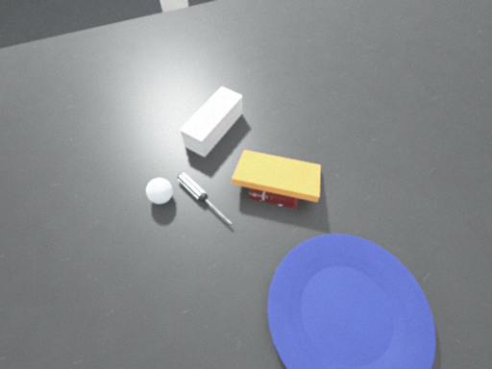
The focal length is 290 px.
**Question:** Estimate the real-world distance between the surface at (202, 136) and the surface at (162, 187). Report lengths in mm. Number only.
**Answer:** 125

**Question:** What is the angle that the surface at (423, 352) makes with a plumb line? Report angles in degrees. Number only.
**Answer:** 77

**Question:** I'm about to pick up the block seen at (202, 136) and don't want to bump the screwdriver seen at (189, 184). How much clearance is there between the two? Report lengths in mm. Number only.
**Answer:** 58

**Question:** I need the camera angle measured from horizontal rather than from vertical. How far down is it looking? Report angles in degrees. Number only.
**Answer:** 59

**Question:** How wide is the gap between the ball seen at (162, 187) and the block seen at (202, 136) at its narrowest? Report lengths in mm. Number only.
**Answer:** 95

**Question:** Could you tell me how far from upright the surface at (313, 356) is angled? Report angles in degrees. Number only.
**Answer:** 72

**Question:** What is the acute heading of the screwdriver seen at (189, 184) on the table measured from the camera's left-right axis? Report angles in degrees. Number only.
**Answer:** 45

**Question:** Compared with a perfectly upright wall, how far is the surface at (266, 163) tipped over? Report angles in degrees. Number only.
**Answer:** 70

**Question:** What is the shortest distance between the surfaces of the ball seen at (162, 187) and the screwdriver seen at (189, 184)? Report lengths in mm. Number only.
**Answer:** 21

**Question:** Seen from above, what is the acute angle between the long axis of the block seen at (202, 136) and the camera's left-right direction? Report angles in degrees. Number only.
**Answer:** 58

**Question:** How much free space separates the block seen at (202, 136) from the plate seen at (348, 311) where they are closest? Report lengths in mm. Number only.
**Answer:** 258

